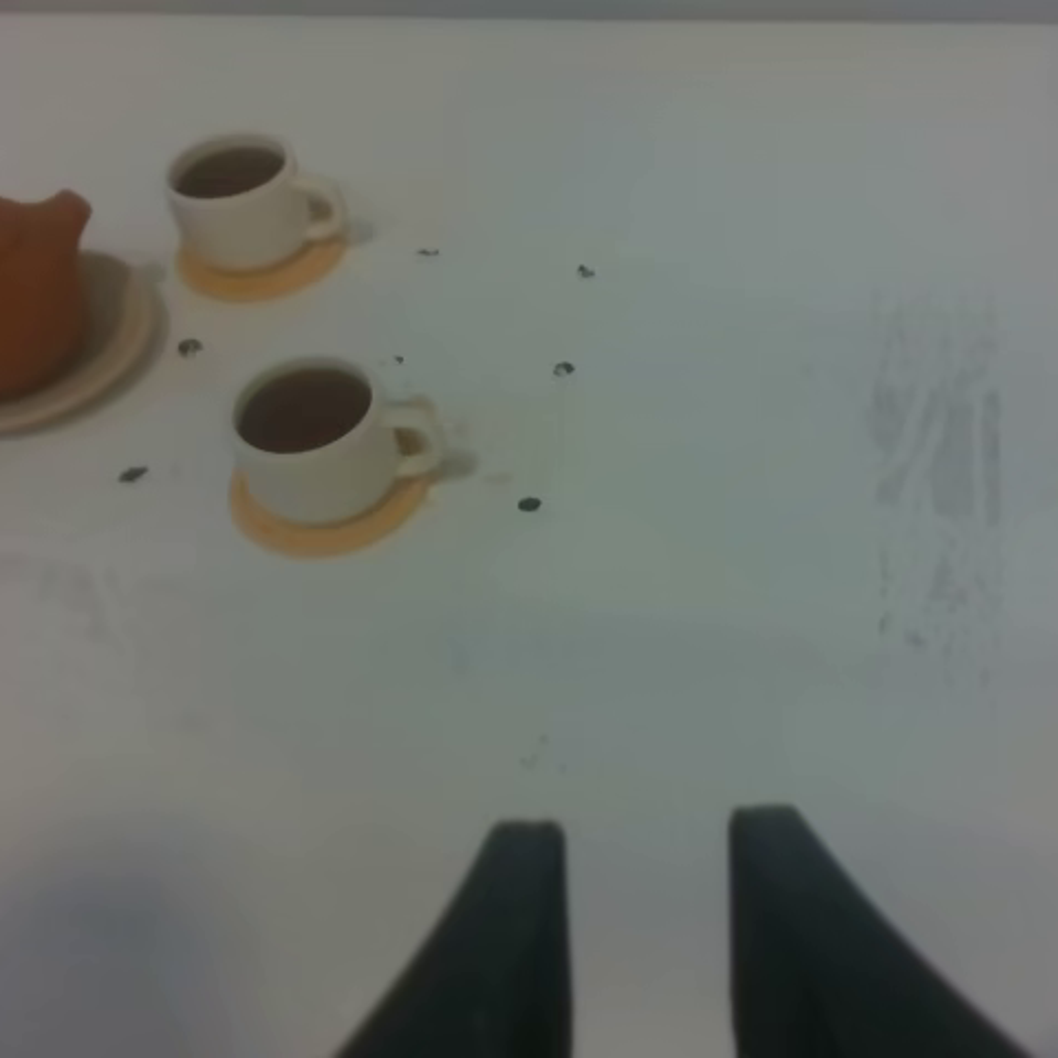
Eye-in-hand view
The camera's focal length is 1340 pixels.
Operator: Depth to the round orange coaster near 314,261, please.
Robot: about 58.2cm
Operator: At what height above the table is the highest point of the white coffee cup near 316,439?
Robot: about 4.5cm
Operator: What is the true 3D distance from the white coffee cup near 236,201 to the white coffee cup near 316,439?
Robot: about 13.2cm
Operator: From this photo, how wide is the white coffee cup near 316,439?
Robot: about 5.5cm
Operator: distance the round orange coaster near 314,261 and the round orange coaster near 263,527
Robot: about 15.6cm
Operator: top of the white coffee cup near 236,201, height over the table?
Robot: about 4.5cm
